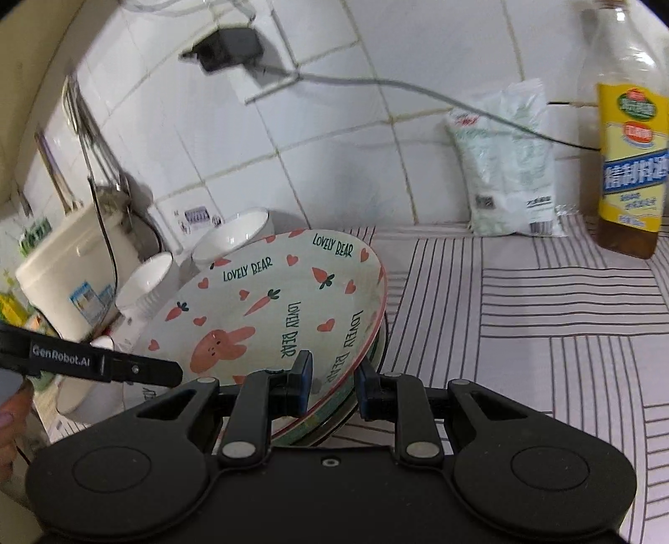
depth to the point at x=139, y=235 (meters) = 0.558
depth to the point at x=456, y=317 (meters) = 0.230
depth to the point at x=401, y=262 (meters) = 0.308
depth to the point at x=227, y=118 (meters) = 0.342
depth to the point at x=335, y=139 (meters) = 0.323
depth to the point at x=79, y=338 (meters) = 0.415
